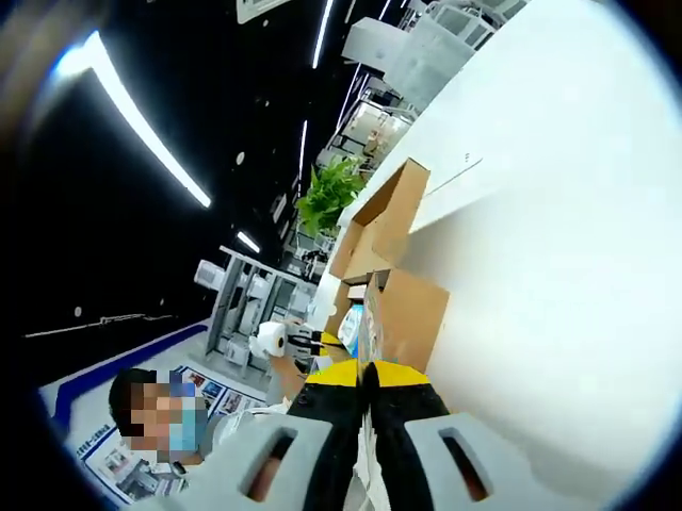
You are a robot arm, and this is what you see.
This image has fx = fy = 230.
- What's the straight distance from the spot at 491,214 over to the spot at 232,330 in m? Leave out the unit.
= 3.582
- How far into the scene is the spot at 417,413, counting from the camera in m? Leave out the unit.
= 0.062
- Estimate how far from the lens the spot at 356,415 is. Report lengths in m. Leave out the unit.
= 0.065
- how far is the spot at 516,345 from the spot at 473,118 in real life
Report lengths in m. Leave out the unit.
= 0.447
